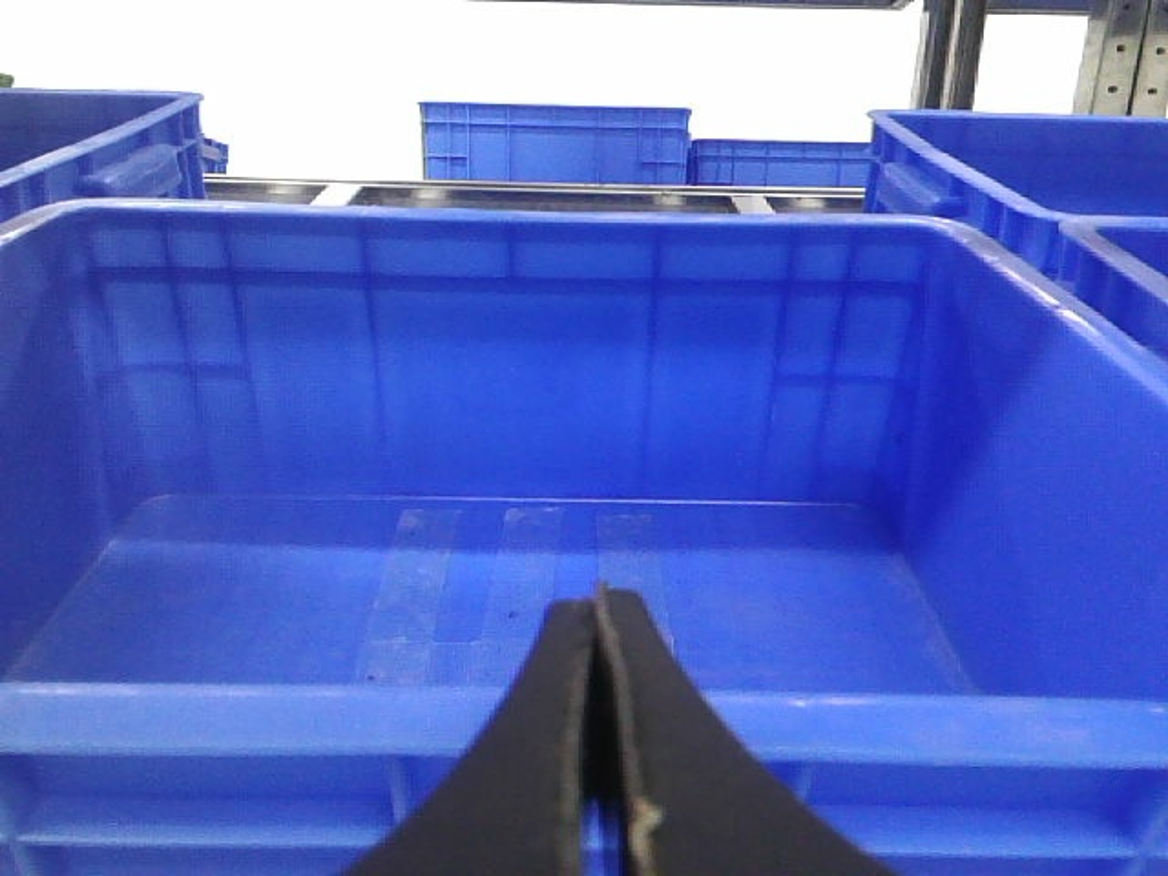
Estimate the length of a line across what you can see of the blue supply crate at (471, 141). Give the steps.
Actual size ≈ 36.3 cm
Edge pixels: (423, 140), (688, 146)
Apparent size = √((688 - 423)² + (146 - 140)²) = 265 px
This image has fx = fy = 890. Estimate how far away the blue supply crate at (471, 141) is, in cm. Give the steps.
Depth = focal length × actual size / apparent size = 890 × 36.3 / 265 = 121.9 cm
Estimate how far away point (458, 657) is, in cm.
37.7
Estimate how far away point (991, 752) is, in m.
0.14
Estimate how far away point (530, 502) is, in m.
0.47
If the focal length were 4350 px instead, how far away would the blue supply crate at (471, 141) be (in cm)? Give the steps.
Depth = focal length × actual size / apparent size = 4350 × 36.3 / 265 = 595.9 cm
